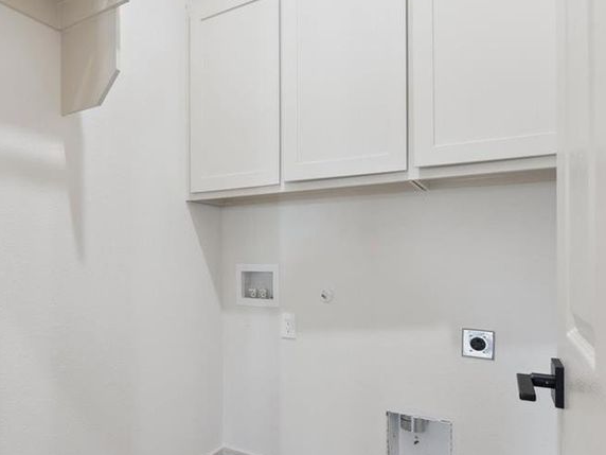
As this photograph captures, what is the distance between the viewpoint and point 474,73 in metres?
1.51

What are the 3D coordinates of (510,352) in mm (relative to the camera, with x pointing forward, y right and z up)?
(1693, 776, -489)

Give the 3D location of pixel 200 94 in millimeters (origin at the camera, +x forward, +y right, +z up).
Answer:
(1961, -504, 631)

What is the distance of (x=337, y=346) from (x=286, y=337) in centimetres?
26

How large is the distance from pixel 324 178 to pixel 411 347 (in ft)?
2.69

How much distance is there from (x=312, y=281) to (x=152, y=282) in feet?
2.52

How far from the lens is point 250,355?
2111mm

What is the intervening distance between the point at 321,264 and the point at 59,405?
1265 mm

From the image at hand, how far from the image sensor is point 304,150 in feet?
5.69

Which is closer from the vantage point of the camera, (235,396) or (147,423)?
(147,423)

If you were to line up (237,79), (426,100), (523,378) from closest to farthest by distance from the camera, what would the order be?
(523,378) → (426,100) → (237,79)

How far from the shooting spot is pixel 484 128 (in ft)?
4.88

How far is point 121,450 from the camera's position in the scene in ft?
4.93

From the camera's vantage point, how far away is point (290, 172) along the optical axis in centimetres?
175

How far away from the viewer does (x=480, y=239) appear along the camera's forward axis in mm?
1776

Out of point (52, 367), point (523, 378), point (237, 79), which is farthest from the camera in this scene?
point (237, 79)

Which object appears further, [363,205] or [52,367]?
[363,205]

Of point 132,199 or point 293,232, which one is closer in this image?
point 132,199

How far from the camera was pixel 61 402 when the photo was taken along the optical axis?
4.20 ft

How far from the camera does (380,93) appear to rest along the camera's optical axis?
1.63m

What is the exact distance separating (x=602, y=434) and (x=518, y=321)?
124cm

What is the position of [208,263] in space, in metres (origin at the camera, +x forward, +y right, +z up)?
(2.10, -0.51, -0.19)

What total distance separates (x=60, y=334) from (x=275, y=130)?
118cm
